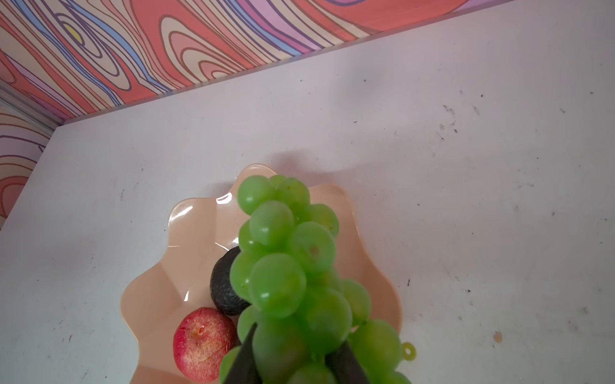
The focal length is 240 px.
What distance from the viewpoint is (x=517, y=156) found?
0.26 metres

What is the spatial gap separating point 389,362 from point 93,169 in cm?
58.5

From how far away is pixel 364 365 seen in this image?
0.08 meters

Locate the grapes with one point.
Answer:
(280, 281)

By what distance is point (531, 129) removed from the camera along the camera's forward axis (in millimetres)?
272

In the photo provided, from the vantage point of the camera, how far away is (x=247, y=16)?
0.40 m

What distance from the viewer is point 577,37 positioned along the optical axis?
0.30 m

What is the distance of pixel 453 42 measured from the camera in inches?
13.73

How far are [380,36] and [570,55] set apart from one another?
0.738 feet

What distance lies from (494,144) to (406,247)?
0.14 meters

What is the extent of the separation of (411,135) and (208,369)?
1.031 feet

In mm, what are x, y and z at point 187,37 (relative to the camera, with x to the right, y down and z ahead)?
(-219, -262, 430)

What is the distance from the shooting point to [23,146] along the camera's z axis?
1.767 ft

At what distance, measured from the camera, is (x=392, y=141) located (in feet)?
1.01

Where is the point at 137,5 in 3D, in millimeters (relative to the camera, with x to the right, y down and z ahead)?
(-283, -290, 388)

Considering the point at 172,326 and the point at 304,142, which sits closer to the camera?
the point at 172,326

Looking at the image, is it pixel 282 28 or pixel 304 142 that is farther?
pixel 282 28

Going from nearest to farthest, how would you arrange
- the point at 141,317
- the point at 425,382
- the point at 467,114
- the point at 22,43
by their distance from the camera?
the point at 425,382 → the point at 141,317 → the point at 467,114 → the point at 22,43
